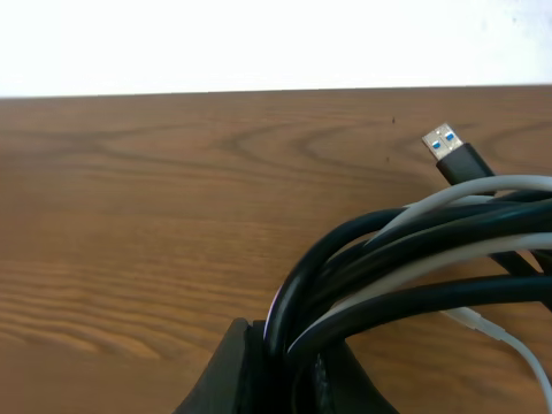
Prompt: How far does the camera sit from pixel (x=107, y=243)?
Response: 0.397 m

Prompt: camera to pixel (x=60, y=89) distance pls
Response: 0.556 m

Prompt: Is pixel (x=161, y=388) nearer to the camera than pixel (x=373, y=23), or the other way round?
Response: Pixel (x=161, y=388)

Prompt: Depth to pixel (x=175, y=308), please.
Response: 0.342 m

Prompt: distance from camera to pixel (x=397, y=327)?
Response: 0.303 m

